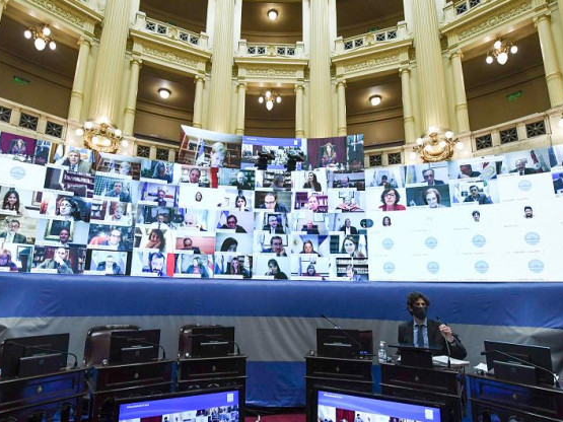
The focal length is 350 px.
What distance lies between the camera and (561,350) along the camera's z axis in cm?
494

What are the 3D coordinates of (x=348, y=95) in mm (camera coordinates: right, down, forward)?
(2895, -5032, 15559)

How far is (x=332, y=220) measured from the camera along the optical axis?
25.0ft

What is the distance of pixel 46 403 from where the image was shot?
2868mm

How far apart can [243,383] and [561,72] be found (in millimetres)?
11547

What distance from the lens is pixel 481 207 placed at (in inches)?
267

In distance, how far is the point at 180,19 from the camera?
15307 mm

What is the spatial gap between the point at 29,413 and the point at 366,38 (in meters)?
14.4

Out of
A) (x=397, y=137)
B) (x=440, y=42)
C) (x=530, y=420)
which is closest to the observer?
(x=530, y=420)

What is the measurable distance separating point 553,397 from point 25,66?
1740 centimetres

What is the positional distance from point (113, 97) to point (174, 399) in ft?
34.4

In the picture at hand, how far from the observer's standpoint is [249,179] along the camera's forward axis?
7855 millimetres

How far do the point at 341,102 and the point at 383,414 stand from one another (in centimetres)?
1186

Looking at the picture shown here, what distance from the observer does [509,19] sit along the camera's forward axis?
1109 cm

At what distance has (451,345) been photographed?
174 inches

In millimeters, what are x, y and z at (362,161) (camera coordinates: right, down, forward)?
(1794, -1098, 7954)

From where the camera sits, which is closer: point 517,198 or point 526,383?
point 526,383

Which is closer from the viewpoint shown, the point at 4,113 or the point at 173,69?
the point at 4,113

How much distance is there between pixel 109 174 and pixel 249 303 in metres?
3.97

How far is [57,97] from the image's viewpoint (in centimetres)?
1408

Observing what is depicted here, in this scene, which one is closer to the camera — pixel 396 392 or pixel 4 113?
pixel 396 392

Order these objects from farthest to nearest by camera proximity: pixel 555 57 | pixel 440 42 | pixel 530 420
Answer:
pixel 440 42 > pixel 555 57 > pixel 530 420

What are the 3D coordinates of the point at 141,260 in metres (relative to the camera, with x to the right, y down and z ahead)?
(-2.82, 0.99, 6.97)
